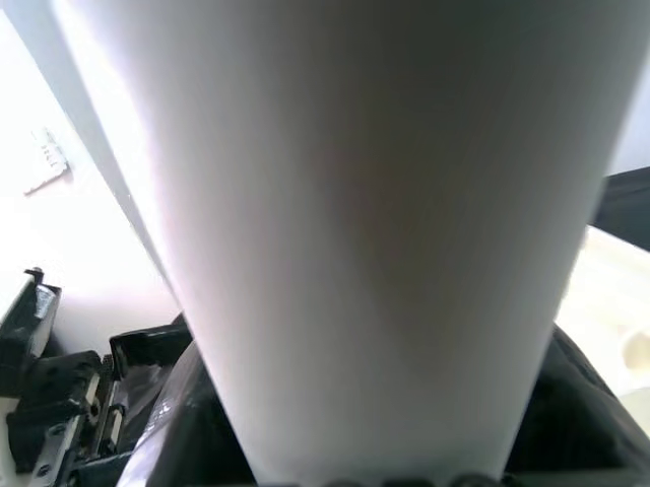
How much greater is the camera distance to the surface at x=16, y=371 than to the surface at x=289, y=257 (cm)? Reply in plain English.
Something like 12.0 cm.

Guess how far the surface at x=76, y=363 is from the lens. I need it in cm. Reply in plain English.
It's about 17.9 cm away.

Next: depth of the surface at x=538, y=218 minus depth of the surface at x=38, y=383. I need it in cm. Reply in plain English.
Roughly -12.4 cm.

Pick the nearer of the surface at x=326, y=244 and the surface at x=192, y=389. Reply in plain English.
I'd say the surface at x=326, y=244.

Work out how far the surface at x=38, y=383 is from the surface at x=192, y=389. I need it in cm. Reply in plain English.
That's roughly 14.9 cm.

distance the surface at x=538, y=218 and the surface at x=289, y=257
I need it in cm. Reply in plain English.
I'd say 2.7 cm.

